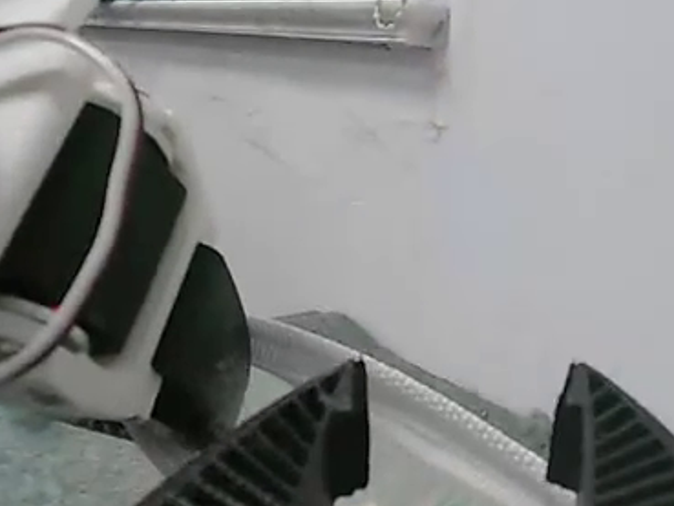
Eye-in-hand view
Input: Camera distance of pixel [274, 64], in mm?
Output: 742 mm
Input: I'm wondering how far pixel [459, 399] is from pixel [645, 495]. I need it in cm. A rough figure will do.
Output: 48 cm
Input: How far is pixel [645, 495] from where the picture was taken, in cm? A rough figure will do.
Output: 9 cm
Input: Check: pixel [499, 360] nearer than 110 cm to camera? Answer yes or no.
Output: yes
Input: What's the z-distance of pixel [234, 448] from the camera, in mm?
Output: 106 mm
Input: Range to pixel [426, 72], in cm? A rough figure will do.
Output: 58 cm
